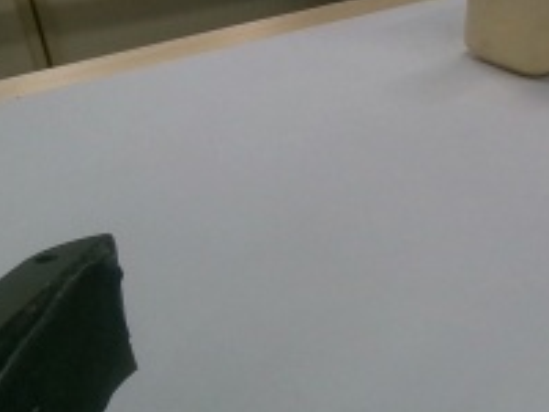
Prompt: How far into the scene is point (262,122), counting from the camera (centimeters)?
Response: 37.8

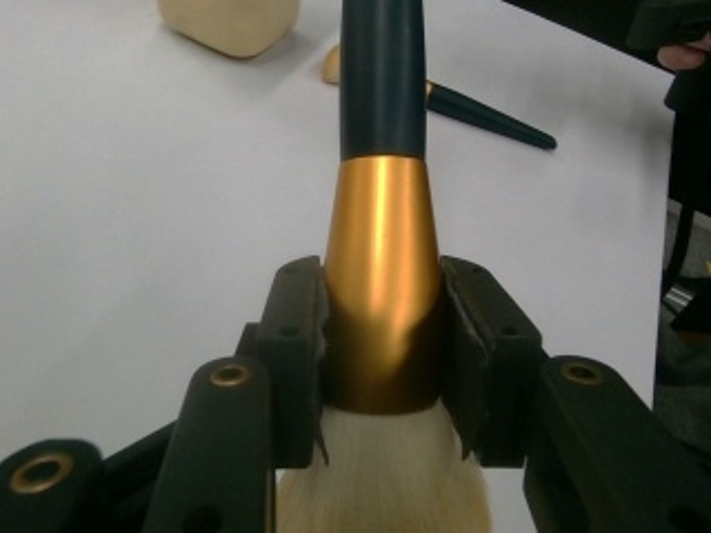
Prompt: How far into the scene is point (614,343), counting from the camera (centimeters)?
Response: 25.8

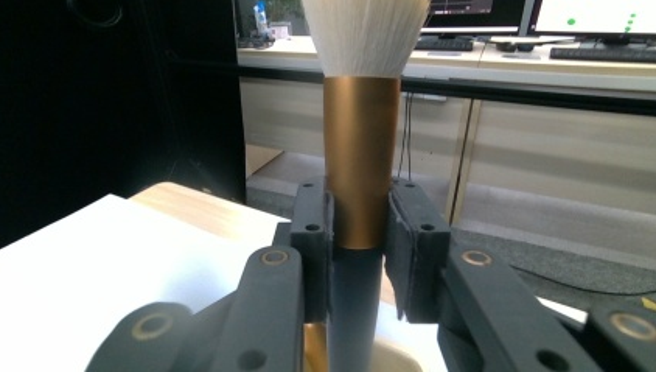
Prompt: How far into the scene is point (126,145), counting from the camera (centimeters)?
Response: 132.1

